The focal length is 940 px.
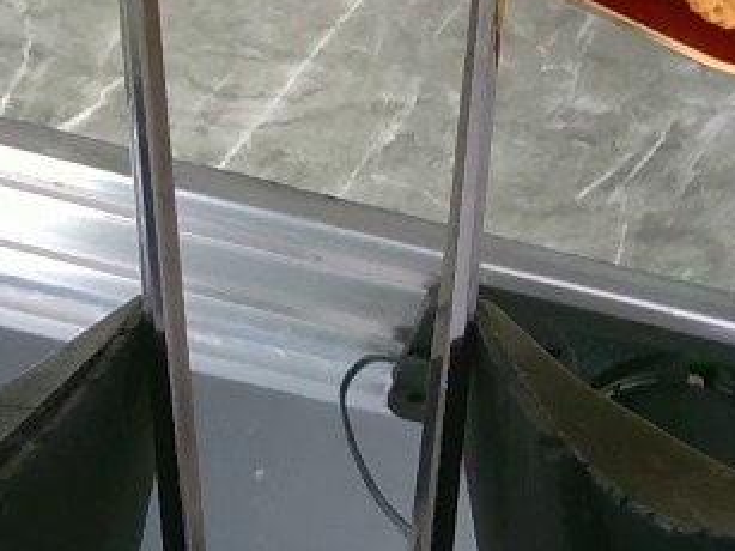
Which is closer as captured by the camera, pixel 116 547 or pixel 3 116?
pixel 116 547

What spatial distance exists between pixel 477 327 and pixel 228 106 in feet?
0.60

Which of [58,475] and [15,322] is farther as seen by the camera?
[15,322]

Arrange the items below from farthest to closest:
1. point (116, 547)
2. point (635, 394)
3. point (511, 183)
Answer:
point (635, 394) > point (511, 183) > point (116, 547)

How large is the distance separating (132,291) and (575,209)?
0.16 metres

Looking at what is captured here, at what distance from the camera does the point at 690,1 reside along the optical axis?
247mm

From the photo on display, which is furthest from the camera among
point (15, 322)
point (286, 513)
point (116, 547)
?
point (286, 513)

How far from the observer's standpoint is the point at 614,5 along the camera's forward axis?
24.6cm

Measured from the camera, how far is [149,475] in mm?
137

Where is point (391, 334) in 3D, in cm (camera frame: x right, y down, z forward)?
(0.9, 2.2, 35.9)

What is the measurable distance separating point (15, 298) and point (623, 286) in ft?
0.74

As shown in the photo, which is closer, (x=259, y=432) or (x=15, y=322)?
(x=15, y=322)

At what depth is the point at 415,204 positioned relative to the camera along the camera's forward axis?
317 millimetres

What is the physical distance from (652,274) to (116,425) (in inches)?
9.89

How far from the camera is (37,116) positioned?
0.994 ft

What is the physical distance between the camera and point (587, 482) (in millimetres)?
79

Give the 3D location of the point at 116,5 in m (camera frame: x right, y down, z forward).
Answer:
(-0.075, -0.080, 0.273)

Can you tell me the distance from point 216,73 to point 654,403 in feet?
0.61

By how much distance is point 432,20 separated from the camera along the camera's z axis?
0.27 meters

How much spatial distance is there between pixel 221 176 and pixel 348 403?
118mm

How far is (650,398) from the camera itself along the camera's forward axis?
13.22 inches

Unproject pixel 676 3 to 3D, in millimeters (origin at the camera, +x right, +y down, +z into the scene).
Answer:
(84, -74, 253)

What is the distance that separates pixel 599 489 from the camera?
0.08 meters
